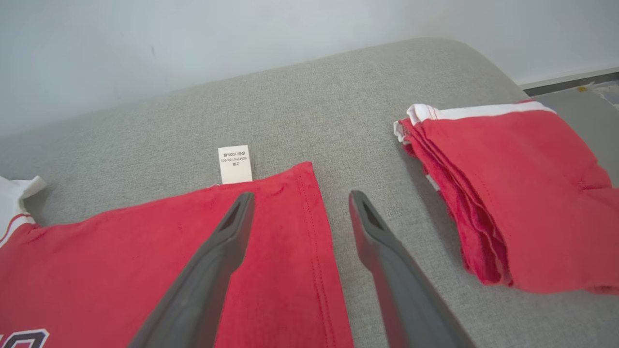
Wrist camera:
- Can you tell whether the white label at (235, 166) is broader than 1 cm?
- yep
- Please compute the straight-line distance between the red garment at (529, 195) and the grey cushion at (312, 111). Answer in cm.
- roughly 19.8 cm
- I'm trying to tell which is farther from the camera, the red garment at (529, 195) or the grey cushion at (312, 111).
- the grey cushion
